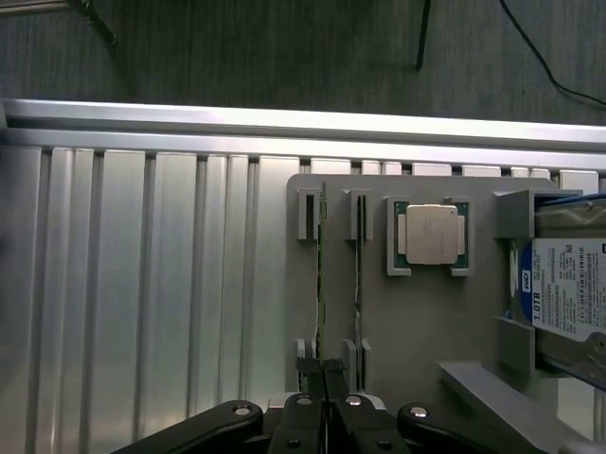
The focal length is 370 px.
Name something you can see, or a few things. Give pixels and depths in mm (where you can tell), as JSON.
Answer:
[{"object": "ram", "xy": [322, 275]}, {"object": "grey holder", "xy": [427, 323], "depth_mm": 279}]

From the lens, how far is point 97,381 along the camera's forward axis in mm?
279

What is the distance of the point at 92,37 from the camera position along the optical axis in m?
1.116

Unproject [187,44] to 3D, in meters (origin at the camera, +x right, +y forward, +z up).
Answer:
(-0.347, 1.122, 0.567)

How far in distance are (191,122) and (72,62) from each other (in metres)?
1.107

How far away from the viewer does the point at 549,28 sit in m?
1.185

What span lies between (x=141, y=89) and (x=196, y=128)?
3.191 ft

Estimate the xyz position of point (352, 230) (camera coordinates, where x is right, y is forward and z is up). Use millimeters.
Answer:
(35, 258, 1)

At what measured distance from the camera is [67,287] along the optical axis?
28.1cm

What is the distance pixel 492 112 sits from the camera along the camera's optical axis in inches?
45.71

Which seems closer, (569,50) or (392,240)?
(392,240)

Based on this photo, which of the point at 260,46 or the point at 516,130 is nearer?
the point at 516,130

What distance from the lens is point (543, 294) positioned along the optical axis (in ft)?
0.783

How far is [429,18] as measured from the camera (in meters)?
1.164

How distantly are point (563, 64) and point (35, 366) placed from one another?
4.974 feet

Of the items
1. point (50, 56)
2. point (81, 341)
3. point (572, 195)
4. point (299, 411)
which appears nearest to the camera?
point (299, 411)

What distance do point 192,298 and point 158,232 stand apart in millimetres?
57

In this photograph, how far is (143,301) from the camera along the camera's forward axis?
0.932ft
